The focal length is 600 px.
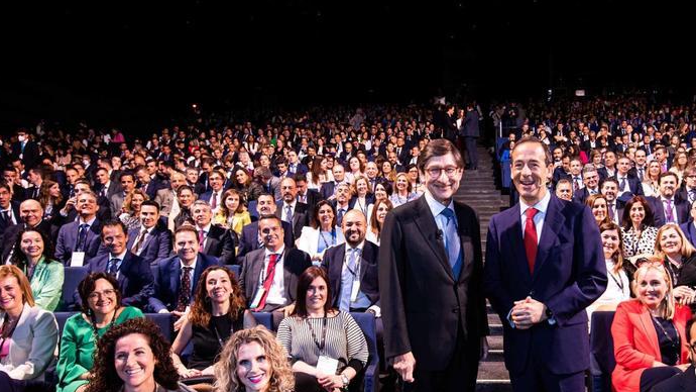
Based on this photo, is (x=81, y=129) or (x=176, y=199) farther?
(x=81, y=129)

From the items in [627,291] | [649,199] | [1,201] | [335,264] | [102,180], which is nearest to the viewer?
[627,291]

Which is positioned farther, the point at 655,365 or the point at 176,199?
the point at 176,199

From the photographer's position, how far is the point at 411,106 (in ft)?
49.9

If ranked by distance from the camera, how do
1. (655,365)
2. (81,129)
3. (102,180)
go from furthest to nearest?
(81,129)
(102,180)
(655,365)

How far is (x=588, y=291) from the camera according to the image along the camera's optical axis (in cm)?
189

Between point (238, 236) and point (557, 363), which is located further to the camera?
point (238, 236)

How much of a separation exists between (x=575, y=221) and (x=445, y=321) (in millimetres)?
572

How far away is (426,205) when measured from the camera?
2044mm

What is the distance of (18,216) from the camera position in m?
5.60

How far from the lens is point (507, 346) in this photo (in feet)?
6.61

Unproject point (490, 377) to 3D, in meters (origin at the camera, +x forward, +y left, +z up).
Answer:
(3.29, -0.81, -1.03)

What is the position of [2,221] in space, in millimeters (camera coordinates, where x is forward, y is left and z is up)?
(5429, 2791, -236)

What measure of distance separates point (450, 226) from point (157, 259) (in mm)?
2982

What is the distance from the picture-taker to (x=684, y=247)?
323 centimetres

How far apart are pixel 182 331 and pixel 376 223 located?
1652mm

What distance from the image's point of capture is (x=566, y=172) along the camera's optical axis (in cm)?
664

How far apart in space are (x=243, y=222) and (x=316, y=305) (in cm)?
243

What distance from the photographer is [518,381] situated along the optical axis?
6.51 ft

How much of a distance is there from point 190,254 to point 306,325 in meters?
1.29

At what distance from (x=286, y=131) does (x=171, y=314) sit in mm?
7822

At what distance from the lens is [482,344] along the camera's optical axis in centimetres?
218

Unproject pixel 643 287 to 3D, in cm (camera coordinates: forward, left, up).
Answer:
(246, -129, -39)
